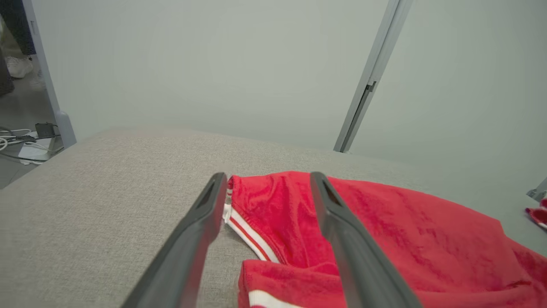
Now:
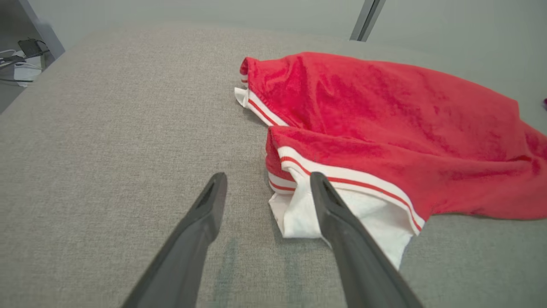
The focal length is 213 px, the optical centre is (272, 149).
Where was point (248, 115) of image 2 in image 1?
[229, 231]
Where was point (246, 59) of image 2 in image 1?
[232, 176]
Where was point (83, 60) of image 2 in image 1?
[82, 160]
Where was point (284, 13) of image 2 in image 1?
[278, 124]
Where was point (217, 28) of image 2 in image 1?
[215, 138]
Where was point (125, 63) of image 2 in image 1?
[121, 167]
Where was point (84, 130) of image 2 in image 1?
[55, 238]
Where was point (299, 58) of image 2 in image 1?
[282, 177]
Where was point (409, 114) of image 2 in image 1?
[394, 234]
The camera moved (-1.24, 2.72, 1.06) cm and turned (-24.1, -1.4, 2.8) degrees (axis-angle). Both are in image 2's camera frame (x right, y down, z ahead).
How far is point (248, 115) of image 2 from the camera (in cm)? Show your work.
Same point in image 1: (229, 231)
Lens distortion: small
With the camera's turn undone = (229, 231) rotated by (24.1, 1.4, -2.8) degrees = (239, 139)
Parallax in y = 139 - 115 = 24 px
Pixels from centre = 139 - 149 = -10 px
Depth = (focal length * move down - pixels from centre * move ahead) / parallax = (213 * 2.72 - (-10) * 1.06) / 24 = (579.36 - (-10.6)) / 24 = 589.96 / 24 = 24.6 cm
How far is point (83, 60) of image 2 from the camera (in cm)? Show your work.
Same point in image 1: (82, 160)
Lens distortion: too large to triangulate
Depth by eye ≈ 28.3 cm
